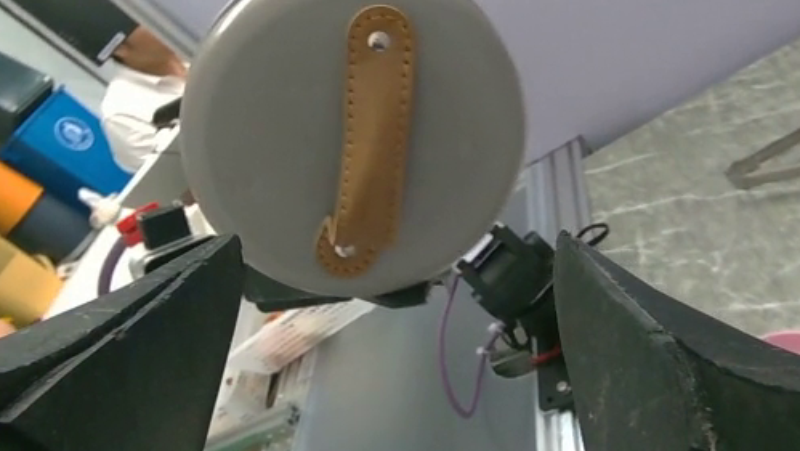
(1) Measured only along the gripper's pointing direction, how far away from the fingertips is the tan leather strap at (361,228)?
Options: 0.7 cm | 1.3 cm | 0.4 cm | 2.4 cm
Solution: 2.4 cm
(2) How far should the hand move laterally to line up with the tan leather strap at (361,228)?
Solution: left: 1.1 cm
